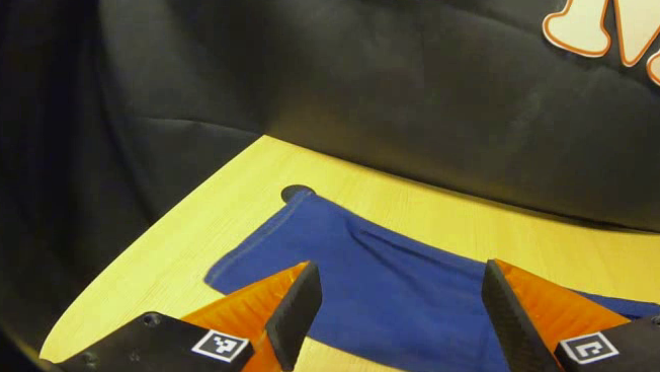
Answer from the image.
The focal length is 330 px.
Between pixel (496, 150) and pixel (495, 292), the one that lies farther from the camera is pixel (496, 150).
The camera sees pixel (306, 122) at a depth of 0.536 metres.
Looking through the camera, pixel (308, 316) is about 0.144 metres away.
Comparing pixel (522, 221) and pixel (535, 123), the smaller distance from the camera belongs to pixel (535, 123).
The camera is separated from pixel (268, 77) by 0.500 metres.
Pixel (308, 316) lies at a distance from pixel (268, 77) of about 0.455 metres.
